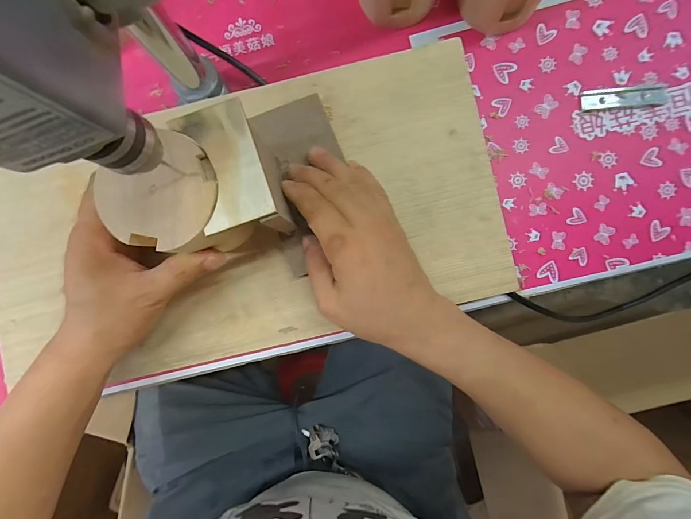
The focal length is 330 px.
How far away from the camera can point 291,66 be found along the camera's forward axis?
33.6cm

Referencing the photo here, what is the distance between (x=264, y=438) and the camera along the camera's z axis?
0.462 meters

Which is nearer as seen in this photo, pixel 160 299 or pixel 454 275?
pixel 160 299

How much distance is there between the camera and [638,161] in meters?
0.315

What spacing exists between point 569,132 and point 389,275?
0.250 metres

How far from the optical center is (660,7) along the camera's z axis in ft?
1.017

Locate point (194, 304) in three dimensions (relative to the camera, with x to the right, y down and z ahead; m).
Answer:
(-0.144, 0.043, 0.309)

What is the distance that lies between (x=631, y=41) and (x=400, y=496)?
55.3 centimetres

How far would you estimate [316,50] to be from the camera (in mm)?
333

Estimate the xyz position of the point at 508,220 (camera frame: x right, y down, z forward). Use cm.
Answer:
(16.5, -4.0, 33.0)

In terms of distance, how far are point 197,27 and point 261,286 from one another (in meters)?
0.273

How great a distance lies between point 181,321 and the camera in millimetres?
310

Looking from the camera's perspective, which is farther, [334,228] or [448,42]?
[448,42]

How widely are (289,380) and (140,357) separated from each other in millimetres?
549

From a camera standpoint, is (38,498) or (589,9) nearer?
(38,498)

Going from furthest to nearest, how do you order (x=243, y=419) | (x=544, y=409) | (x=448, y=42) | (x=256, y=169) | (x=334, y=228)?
(x=243, y=419) → (x=448, y=42) → (x=544, y=409) → (x=334, y=228) → (x=256, y=169)

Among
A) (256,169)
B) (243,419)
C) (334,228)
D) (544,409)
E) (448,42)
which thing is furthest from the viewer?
(243,419)

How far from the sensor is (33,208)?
0.329m

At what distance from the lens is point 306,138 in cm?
29.1

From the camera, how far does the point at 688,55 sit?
31.1 centimetres

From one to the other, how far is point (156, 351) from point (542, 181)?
409 millimetres

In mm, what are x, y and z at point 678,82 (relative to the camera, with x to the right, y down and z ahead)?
(316, -168, 310)

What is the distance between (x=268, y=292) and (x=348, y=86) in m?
0.206
